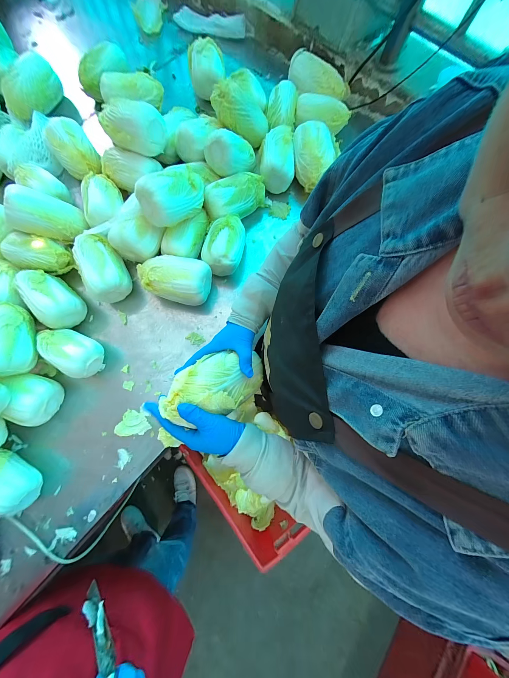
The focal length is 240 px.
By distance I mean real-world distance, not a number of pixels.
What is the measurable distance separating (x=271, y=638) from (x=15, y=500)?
4.299 feet

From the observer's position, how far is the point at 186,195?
0.528 m

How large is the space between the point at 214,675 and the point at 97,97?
7.202ft

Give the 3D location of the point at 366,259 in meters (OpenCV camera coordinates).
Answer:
(0.089, -0.064, 0.191)

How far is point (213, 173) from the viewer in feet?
2.000

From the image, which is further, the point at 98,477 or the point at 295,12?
the point at 295,12

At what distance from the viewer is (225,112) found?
0.585 meters

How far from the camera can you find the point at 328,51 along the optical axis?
67.8 cm

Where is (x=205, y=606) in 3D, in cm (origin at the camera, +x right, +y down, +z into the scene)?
(-21.7, 119.4, 106.5)

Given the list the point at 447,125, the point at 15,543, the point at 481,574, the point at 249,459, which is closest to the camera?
the point at 481,574

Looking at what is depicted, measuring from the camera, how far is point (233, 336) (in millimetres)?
389

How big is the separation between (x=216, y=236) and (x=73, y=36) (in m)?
0.955

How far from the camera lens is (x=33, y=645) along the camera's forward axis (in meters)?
0.394

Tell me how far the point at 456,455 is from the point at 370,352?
0.083 meters

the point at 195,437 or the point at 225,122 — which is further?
the point at 225,122

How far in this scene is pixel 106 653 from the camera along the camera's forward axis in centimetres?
34.4

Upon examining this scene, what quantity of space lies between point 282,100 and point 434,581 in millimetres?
951

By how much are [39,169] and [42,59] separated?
376 mm

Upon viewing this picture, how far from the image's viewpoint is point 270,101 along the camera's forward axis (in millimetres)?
659

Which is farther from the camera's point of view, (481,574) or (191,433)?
(191,433)

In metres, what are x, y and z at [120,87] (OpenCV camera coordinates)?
(-0.349, -0.654, 0.619)

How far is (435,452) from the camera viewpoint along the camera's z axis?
0.141m

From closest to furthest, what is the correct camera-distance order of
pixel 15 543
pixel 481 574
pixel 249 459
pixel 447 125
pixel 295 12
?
1. pixel 481 574
2. pixel 447 125
3. pixel 249 459
4. pixel 15 543
5. pixel 295 12
